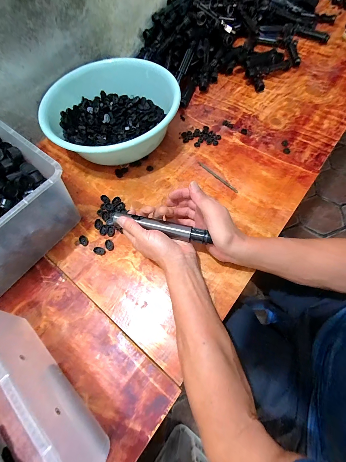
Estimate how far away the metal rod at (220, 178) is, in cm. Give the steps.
Opposite edges: (198, 162), (238, 192)
True span: about 11.1 cm
Span in the image = sqrt((238 - 198)^2 + (192 - 162)^2) = 50 px
Focal length: about 210 px
Depth = focal length * true span / span in the image = 210 * 11.1 / 50 = 46.6 cm
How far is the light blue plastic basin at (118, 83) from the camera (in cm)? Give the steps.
Opposite edges: (37, 112), (177, 112)
True span: about 33.1 cm
Span in the image = 177 - 37 = 140 px
Depth = focal length * true span / span in the image = 210 * 33.1 / 140 = 49.6 cm
